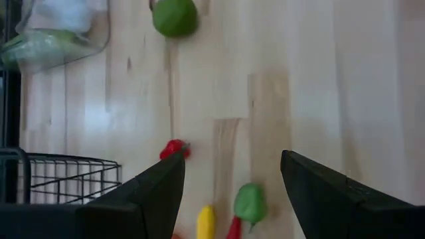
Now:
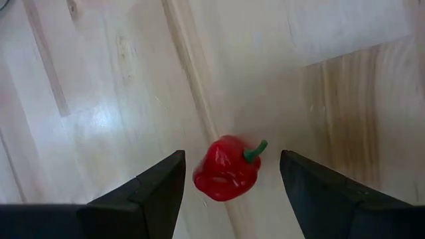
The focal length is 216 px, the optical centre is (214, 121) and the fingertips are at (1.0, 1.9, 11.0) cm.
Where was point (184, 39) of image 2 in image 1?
[174, 93]
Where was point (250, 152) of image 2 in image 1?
[184, 146]
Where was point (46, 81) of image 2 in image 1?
[103, 92]
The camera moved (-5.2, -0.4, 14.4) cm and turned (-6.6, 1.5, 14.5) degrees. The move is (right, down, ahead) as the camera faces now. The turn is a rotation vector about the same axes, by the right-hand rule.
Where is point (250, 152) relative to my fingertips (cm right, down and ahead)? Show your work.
Match in image 1: (184, 146)
Lens distortion: small
With the camera's turn undone = (184, 146) rotated by (6.6, -1.5, -14.5) degrees = (183, 129)
Parallax in x = 183 - 250 = -67 px
Pixels from centre = 183 - 214 = -31 px
Depth = (focal length × move right - pixels from centre × move ahead) / parallax = (216 × (-5.2) - (-31) × 14.4) / (-67) = (-1123.2 - (-446.4)) / (-67) = -676.8 / (-67) = 10.1 cm
Right of the camera = (x - centre x) × depth / focal length = (250 - 214) × 10.1 / 216 = 1.7 cm
Down from the camera = (y - centre y) × depth / focal length = (152 - 121) × 10.1 / 216 = 1.4 cm
Offset = (right, down, depth) - fingertips = (1.7, 1.4, 10.1) - (1.0, 1.9, 11.0) = (0.7, -0.5, -0.9) cm
Between the fingers? yes
